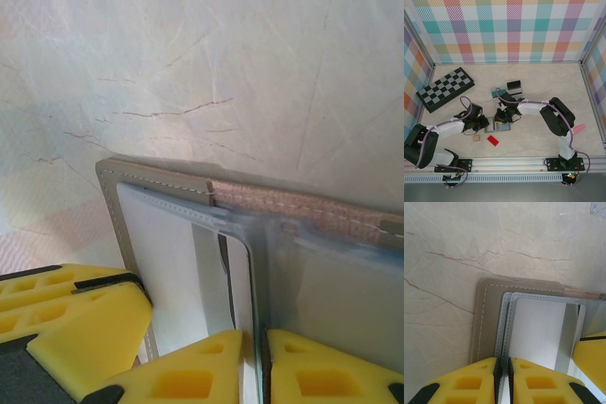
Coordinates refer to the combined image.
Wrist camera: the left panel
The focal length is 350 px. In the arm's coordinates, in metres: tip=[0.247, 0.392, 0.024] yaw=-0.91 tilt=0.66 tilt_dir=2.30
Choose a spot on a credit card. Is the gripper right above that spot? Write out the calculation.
Credit card: pixel (176, 267)
Going straight down, the gripper lands at: (253, 347)
Offset right in the picture ≈ -0.035 m
Offset up in the picture ≈ 0.007 m
Picture right, in the arm's axes = (cos(yaw), sin(yaw)) = (cos(-0.91), sin(-0.91)) = (0.614, -0.790)
Picture up, in the arm's axes = (-sin(yaw), cos(yaw)) = (0.790, 0.614)
Move = offset right × picture right + offset up × picture up = -0.035 × (0.614, -0.790) + 0.007 × (0.790, 0.614) = (-0.016, 0.032) m
New position = tip + move = (0.247, 0.392) + (-0.016, 0.032) = (0.231, 0.424) m
Length of the move = √((-0.016)² + 0.032²) = 0.036 m
Lined up (within 0.02 m)? 0.036 ≥ 0.02, so no
